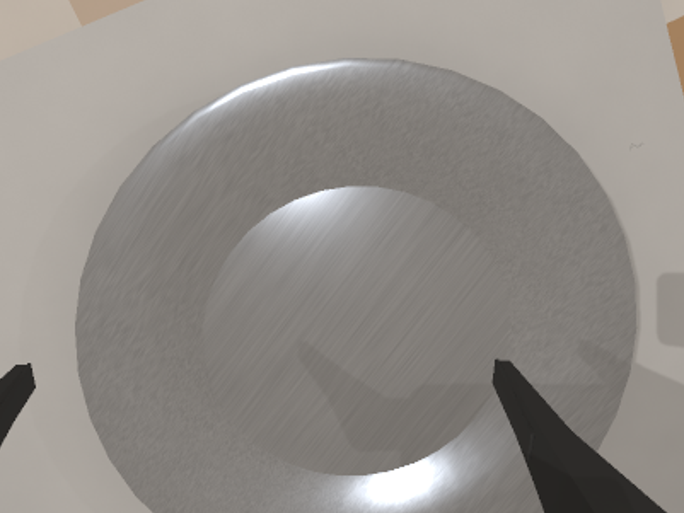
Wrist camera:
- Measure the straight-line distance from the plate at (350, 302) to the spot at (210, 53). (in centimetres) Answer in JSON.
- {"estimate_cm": 11.0}
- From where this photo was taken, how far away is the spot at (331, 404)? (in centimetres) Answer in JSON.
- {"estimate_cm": 27.9}
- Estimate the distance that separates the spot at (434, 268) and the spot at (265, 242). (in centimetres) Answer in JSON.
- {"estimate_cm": 6.9}
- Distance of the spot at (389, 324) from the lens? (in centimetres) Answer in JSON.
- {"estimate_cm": 27.3}
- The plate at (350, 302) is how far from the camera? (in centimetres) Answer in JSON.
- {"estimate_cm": 26.9}
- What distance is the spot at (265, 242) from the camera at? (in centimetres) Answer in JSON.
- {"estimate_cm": 26.0}
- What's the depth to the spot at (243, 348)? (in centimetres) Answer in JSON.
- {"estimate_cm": 26.9}
